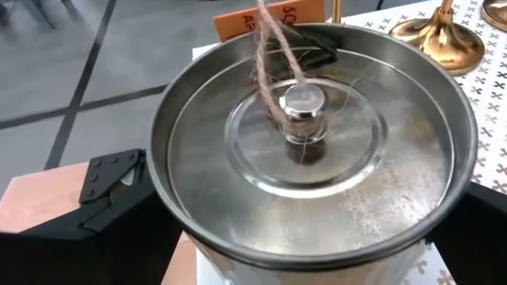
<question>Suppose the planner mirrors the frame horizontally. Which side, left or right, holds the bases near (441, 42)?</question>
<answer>Left</answer>
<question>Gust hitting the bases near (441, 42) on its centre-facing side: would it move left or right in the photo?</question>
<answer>Right</answer>
